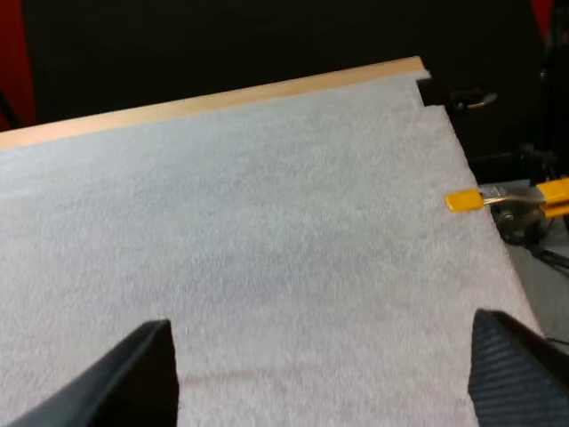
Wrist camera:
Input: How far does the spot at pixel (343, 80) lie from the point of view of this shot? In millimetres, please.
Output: Approx. 761 mm.
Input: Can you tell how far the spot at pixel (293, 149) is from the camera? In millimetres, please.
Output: Approx. 632 mm.
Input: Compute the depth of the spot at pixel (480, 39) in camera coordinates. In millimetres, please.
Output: Approx. 1087 mm.
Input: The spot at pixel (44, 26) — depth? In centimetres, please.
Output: Approx. 111.1 cm.
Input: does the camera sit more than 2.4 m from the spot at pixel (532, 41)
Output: No.
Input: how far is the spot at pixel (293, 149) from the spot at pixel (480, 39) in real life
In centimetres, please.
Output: Approx. 65.1 cm.
